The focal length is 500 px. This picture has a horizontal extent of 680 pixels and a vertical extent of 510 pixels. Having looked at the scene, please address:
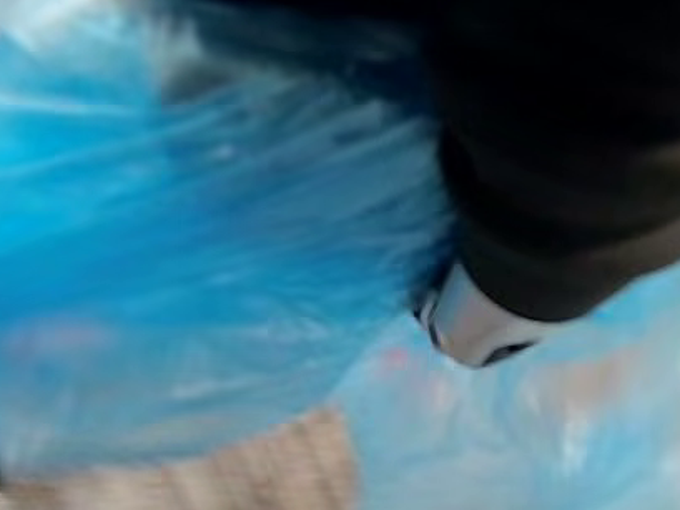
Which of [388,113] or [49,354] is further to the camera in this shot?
[49,354]

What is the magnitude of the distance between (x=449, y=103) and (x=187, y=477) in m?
0.575

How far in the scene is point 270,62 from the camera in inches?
3.04

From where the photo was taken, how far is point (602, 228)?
2.42 inches

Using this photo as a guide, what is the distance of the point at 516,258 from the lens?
2.84 inches

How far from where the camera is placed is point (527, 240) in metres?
0.068

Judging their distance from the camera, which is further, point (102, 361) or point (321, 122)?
point (102, 361)

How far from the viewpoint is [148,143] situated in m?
0.084

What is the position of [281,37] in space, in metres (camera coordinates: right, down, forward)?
(-0.008, -0.030, 0.074)

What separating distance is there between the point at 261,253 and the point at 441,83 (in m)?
0.046

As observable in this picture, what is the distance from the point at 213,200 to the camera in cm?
8.9

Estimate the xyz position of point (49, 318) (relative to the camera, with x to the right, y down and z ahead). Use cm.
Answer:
(-5.6, 1.3, 10.4)

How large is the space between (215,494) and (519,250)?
57.2cm

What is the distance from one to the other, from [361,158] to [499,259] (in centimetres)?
2.7

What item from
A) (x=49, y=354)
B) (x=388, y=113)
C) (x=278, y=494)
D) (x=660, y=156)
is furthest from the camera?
(x=278, y=494)

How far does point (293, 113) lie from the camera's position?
0.263 ft

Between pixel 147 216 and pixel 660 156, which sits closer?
pixel 660 156

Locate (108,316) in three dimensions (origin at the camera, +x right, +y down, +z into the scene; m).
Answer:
(-0.045, 0.012, 0.103)

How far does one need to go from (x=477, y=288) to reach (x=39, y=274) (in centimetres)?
8.0

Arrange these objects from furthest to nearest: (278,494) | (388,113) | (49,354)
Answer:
(278,494) > (49,354) > (388,113)

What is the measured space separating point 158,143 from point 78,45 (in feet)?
0.051

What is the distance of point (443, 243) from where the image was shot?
0.090 meters

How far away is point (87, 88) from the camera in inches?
3.18
